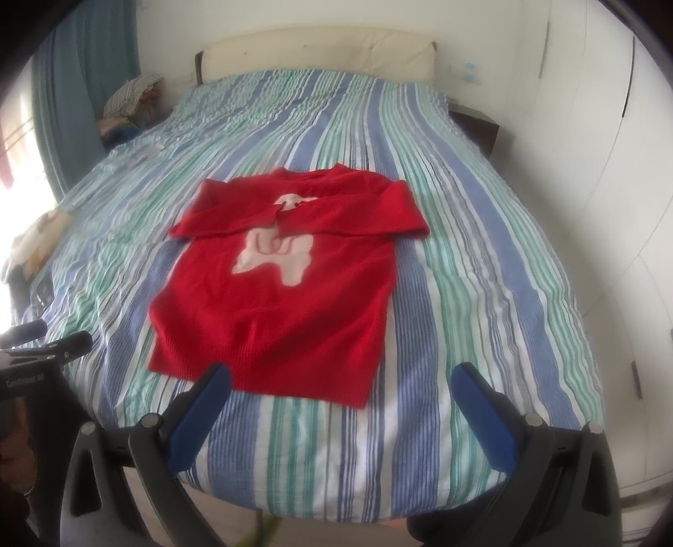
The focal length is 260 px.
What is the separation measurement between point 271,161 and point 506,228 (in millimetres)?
563

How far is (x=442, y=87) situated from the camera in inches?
52.30

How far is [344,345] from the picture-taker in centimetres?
28.9

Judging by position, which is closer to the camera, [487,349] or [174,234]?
[487,349]

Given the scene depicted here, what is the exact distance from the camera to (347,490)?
208mm

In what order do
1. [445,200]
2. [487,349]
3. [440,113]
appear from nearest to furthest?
[487,349] → [445,200] → [440,113]

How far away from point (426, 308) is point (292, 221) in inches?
10.17

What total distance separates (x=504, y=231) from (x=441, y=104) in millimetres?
1207

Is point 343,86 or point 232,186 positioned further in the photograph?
point 343,86

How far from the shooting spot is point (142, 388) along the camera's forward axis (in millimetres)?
242

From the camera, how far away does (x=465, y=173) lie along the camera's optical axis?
553 mm

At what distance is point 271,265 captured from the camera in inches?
14.42

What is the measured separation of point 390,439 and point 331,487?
81 mm

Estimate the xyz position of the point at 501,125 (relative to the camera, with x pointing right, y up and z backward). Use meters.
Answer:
(1.267, 1.286, -1.438)

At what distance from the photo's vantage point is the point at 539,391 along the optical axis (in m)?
0.244

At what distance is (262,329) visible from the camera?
287mm

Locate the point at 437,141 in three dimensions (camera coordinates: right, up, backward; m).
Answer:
(0.325, 0.492, -0.716)

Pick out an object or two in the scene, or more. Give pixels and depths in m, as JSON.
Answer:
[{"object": "striped bedspread", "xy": [484, 273], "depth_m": 0.371}, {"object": "small red sweater", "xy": [286, 303], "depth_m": 0.323}]
